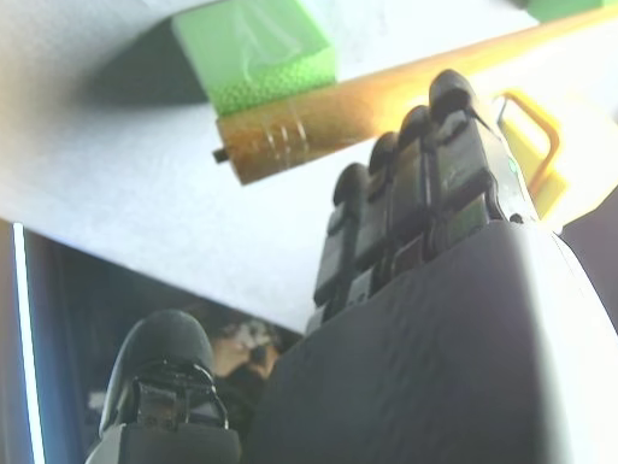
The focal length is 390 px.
Q: Can you tell how far the point at <88, 37> is from the camera?
A: 0.18m.
Q: Depth of the point at <25, 164> from the viewer?
A: 0.21m.
Q: Can you tell me which is farther away, the point at <110, 137> or the point at <16, 110>?
A: The point at <110, 137>.
Q: What distance separates the point at <95, 133> from the camera?
A: 0.21m.
Q: Estimate how far from the lens the point at <6, 174> is.
A: 0.21m.
Q: Could you estimate how far the point at <343, 95> is from the camera?
A: 0.16m.
